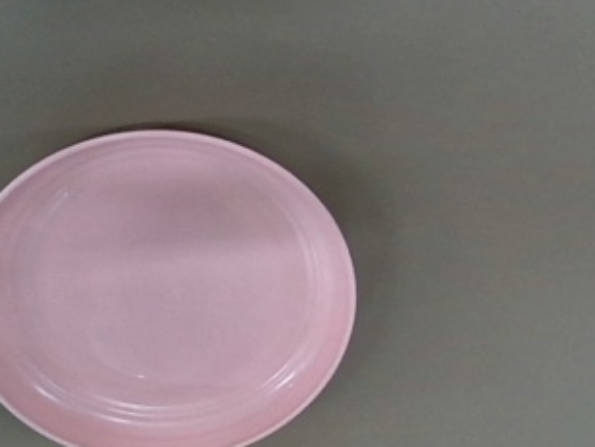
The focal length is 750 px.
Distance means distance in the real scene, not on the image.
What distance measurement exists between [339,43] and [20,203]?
6.66 inches

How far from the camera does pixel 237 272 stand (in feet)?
1.294

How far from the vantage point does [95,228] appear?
37.2 cm

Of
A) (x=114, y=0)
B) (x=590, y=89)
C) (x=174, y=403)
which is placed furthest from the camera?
(x=174, y=403)

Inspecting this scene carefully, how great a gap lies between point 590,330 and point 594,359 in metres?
0.023

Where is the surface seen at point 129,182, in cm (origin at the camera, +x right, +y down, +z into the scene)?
(-8.2, -2.0, 36.2)

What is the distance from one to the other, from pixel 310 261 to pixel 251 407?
97 mm

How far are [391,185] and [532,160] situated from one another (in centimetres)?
7.6

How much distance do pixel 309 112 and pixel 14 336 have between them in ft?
0.626

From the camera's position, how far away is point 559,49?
0.368m

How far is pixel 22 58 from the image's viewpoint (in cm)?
33.5

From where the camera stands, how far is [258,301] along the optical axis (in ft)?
1.322

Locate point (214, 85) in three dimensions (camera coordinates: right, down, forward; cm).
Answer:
(-3.9, -6.5, 35.3)

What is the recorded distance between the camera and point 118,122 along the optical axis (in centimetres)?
35.5

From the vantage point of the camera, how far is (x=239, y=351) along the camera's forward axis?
415 millimetres

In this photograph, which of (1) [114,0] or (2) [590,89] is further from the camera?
(2) [590,89]

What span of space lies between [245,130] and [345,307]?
10.7 centimetres

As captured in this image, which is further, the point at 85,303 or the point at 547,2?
the point at 85,303

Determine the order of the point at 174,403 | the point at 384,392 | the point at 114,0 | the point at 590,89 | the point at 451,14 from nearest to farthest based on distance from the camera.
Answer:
1. the point at 114,0
2. the point at 451,14
3. the point at 590,89
4. the point at 174,403
5. the point at 384,392

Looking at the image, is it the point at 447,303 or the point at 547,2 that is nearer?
the point at 547,2

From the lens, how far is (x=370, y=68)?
1.181 feet

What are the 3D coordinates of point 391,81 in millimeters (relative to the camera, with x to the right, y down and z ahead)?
(46, -69, 364)

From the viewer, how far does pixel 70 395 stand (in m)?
0.408
